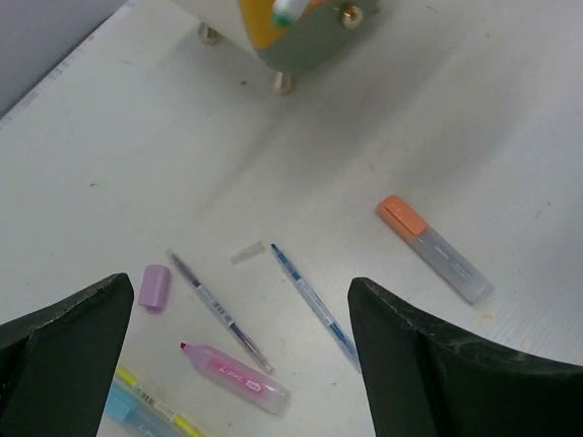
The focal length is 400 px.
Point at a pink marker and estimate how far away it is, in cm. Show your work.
Location: (217, 366)
Edge pixels: (180, 346), (286, 404)
Apparent size = sqrt((286 - 180)^2 + (404 - 346)^2) = 121 px
Actual size: about 10.5 cm
Distance = focal length * actual size / apparent size = 400 * 10.5 / 121 = 34.7 cm
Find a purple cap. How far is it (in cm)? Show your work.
Location: (152, 295)
Edge pixels: (141, 286), (166, 291)
Apparent size = sqrt((166 - 141)^2 + (291 - 286)^2) = 25 px
Actual size: about 2.4 cm
Distance = focal length * actual size / apparent size = 400 * 2.4 / 25 = 38.4 cm
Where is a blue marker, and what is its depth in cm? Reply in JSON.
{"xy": [123, 407], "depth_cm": 34.2}
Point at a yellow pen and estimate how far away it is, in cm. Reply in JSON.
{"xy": [150, 398], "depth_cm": 34.9}
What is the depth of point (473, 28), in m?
0.429
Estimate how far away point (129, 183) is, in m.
0.440
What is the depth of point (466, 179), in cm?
37.3
